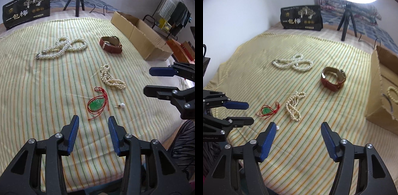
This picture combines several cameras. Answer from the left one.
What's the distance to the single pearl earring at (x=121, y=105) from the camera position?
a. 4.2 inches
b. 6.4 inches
b. 6.4 inches
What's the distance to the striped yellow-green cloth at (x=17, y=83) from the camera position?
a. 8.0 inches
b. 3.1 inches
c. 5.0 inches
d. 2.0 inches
c. 5.0 inches
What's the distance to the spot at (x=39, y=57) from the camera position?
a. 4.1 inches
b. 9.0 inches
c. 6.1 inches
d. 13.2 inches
c. 6.1 inches
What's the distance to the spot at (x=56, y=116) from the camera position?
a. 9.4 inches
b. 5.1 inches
b. 5.1 inches
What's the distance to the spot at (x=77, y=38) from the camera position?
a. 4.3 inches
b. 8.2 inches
b. 8.2 inches
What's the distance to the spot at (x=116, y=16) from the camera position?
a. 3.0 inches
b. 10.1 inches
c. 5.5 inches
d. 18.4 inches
b. 10.1 inches
